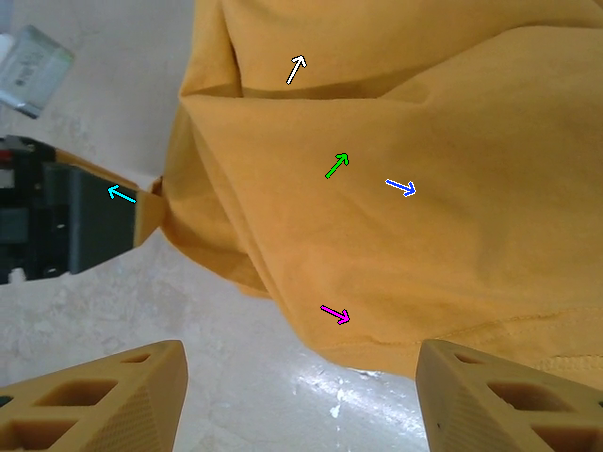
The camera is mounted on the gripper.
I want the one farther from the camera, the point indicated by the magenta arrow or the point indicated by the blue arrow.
The point indicated by the magenta arrow
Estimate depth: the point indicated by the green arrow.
6 inches
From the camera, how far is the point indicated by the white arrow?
7 inches
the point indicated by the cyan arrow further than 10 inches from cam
No
